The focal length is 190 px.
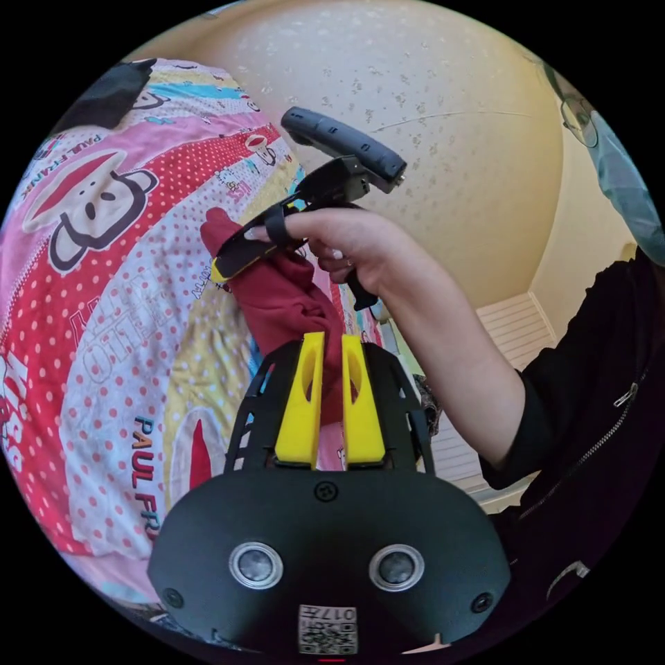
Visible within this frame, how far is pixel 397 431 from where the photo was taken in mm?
68

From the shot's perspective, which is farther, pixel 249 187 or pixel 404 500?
pixel 249 187

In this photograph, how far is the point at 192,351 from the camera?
0.709 feet

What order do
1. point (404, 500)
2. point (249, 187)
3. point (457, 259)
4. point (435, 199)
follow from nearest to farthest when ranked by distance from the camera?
point (404, 500), point (249, 187), point (435, 199), point (457, 259)

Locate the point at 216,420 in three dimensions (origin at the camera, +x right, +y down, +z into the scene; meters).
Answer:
(-0.157, 0.106, 0.216)

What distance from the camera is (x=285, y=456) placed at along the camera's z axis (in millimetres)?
61

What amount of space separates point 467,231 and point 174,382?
231.4cm

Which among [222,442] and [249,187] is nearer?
[222,442]

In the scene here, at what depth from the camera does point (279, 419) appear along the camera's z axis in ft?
0.237

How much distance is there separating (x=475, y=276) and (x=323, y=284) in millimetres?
2350

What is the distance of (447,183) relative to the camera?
112.0 cm

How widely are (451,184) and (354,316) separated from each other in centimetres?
143.2

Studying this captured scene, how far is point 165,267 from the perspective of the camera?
7.65 inches

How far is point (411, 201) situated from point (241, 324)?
66.30 inches

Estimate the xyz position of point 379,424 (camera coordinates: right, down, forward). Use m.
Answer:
(0.018, 0.033, 0.072)

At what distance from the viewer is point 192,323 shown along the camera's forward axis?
22.6 centimetres

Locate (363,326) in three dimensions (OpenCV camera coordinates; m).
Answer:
(0.172, -0.080, 1.196)

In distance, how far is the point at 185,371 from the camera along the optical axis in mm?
199

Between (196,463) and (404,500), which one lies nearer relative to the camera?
(404,500)

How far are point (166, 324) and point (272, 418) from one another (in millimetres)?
222

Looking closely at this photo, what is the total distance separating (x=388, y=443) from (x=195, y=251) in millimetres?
354

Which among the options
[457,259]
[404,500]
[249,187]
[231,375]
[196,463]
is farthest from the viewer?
[457,259]

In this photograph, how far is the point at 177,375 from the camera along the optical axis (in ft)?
0.616
